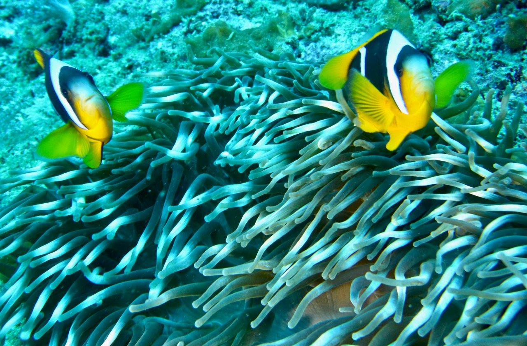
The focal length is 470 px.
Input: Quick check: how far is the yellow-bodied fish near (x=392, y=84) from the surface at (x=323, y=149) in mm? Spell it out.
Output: one hundred two millimetres
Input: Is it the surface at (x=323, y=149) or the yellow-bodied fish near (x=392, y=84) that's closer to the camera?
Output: the yellow-bodied fish near (x=392, y=84)
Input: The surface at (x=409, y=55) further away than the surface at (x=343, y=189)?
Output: nope
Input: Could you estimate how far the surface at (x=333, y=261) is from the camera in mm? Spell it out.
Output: three hundred fifty-five millimetres
